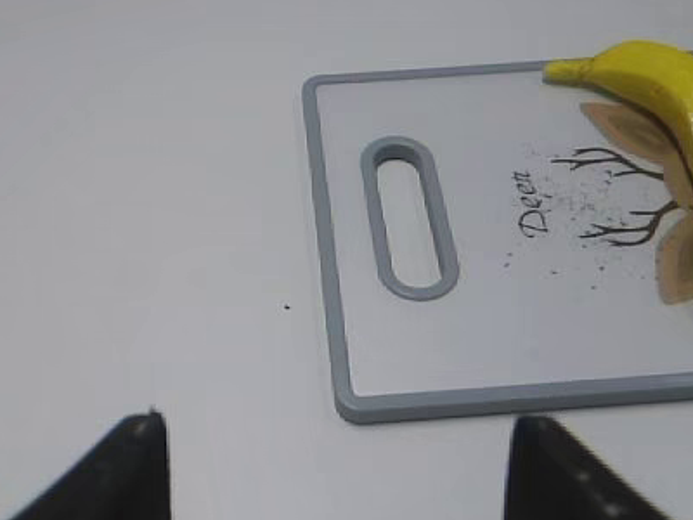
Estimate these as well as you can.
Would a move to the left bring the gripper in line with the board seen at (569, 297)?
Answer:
No.
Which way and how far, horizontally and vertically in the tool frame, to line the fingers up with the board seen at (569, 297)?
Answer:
Right 4.5 in, down 3.5 in.
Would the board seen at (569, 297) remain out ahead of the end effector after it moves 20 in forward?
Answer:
No.
